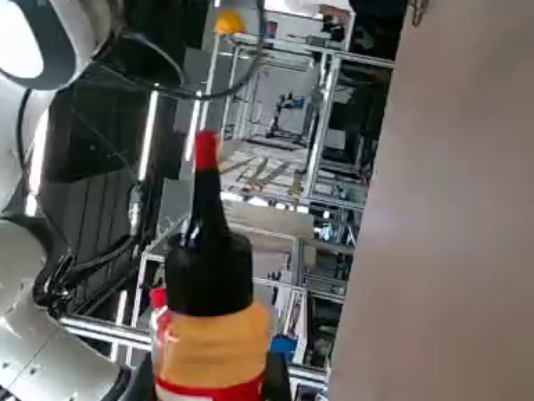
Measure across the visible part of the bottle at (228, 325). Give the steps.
Actual size ~ 2.5 cm
Edge pixels: (164, 321), (269, 329)
Size in the image = sqrt((269 - 164)**2 + (329 - 321)**2) = 105 px
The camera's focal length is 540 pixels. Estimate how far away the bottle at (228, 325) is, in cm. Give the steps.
Distance from the camera = focal length * actual size / size in the image = 540 * 2.5 / 105 = 12.9 cm
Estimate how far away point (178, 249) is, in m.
0.127
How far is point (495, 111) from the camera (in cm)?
56.3
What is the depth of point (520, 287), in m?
0.429
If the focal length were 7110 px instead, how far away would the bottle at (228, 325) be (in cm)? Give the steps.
Distance from the camera = focal length * actual size / size in the image = 7110 * 2.5 / 105 = 169.3 cm
